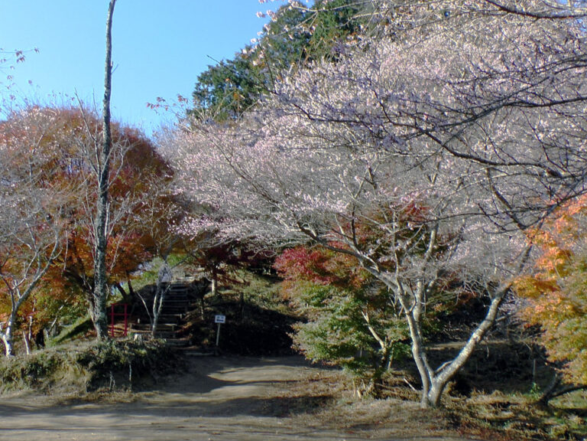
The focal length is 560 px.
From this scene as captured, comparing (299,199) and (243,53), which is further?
(243,53)

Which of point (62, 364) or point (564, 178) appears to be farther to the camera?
point (62, 364)

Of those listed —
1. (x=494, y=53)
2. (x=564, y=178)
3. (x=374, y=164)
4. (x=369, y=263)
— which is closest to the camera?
(x=564, y=178)

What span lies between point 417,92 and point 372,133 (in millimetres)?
2681

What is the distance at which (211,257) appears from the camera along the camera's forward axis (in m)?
20.8

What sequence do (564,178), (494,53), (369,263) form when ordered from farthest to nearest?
1. (369,263)
2. (494,53)
3. (564,178)

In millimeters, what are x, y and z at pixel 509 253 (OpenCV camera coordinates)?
(3942, 607, 10163)

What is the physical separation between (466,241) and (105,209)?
340 inches

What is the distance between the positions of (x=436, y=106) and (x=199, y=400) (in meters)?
10.3

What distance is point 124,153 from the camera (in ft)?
54.9

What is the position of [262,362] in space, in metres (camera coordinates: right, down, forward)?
(-1.05, 4.83, 19.14)

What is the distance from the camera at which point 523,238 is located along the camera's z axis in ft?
31.9

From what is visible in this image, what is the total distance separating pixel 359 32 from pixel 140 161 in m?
9.56

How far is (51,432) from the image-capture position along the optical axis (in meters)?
8.70

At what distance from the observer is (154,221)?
17929 millimetres

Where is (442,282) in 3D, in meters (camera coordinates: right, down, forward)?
(3.52, 1.47, 13.21)

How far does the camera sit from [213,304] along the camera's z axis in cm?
2380

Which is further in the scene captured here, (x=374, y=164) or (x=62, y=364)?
(x=62, y=364)

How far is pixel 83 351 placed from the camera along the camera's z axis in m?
13.5

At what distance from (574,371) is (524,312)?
5.02ft

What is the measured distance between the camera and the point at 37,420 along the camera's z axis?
32.1 ft

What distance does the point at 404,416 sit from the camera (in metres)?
11.0

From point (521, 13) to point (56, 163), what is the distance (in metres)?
14.7
